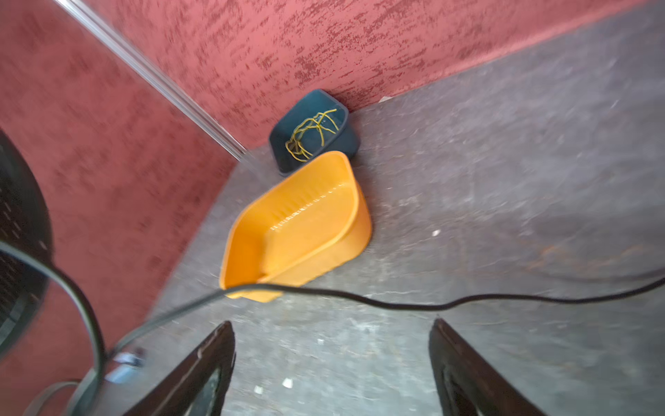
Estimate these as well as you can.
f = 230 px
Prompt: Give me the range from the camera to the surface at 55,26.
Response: approximately 53.6 cm

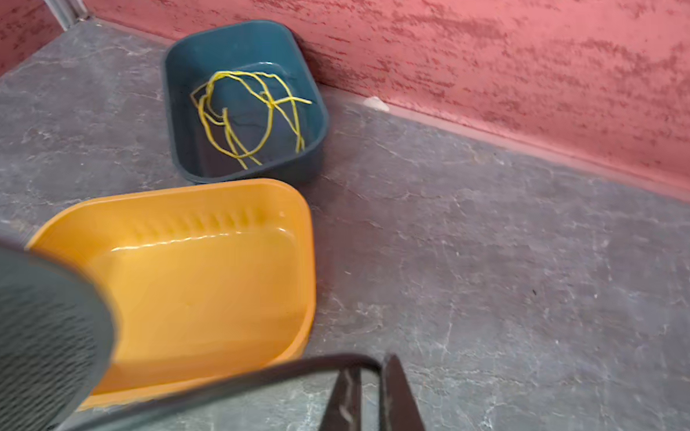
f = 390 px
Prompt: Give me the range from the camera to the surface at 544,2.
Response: approximately 34.0 cm

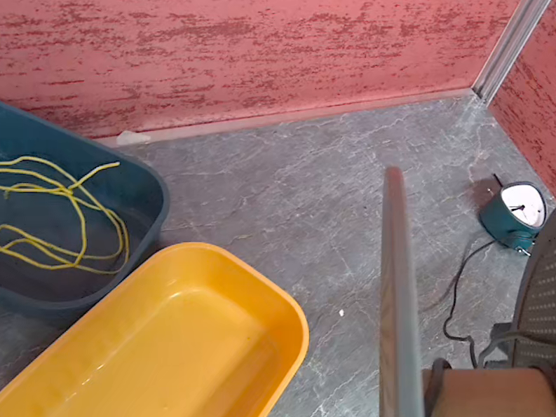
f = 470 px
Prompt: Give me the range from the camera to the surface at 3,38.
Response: approximately 52.3 cm

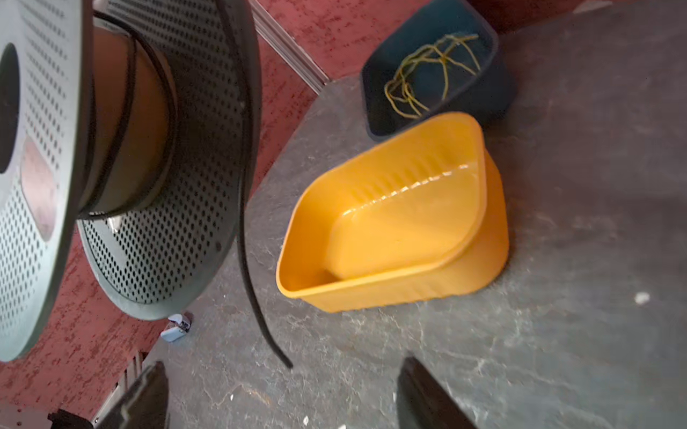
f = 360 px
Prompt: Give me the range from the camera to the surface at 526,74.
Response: approximately 42.9 cm

